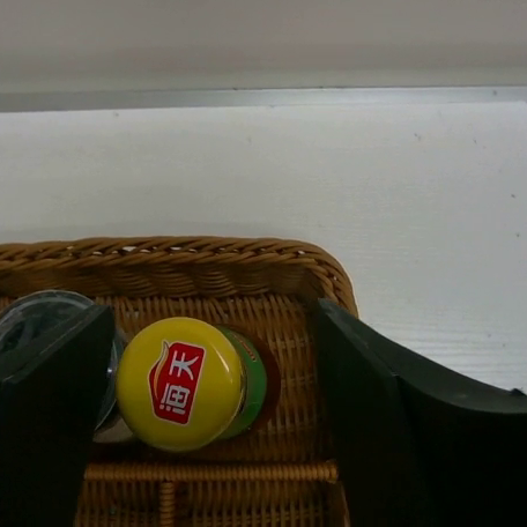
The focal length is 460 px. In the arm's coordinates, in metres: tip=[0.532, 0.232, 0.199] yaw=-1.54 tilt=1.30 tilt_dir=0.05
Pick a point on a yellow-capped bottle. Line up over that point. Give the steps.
Yellow-capped bottle: at (179, 383)
Going straight down, the gripper lands at: (239, 386)
Offset right in the image ≈ -0.005 m
Offset up in the image ≈ -0.026 m
Image right, in the arm's axes = (cos(yaw), sin(yaw)) = (cos(-1.54), sin(-1.54)) = (0.031, -1.000)
Image up, in the arm's axes = (-sin(yaw), cos(yaw)) = (1.000, 0.031)
Move = offset right × image right + offset up × image up = -0.005 × (0.031, -1.000) + (-0.026) × (1.000, 0.031) = (-0.026, 0.004) m
Goal = tip + move = (0.532, 0.232) + (-0.026, 0.004) = (0.506, 0.236) m
Distance to move = √((-0.026)² + 0.004²) = 0.026 m
Lined up to begin with (within 0.02 m)? 0.026 ≥ 0.02, so no
